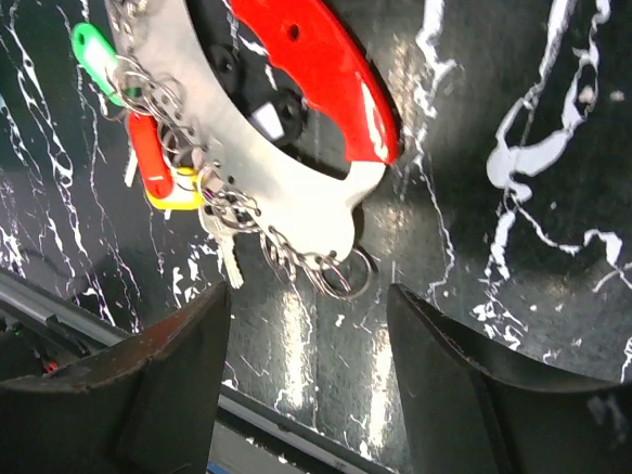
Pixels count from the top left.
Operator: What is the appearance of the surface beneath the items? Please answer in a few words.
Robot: Black with white marble-like veining.
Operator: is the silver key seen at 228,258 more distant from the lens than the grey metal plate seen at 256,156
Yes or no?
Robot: yes
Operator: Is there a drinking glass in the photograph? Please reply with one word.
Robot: No
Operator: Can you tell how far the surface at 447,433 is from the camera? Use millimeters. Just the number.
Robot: 82
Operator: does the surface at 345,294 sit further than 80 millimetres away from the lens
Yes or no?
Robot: yes
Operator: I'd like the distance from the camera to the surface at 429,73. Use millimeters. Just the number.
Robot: 141
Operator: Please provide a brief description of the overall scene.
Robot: A curved, flat metal object with a red handle lies on a dark, glossy surface with pale veins. Several metal rings run along its edge, together with keys and green, red and yellow tags. Two dark gripper fingers extend into view from the bottom of the image.
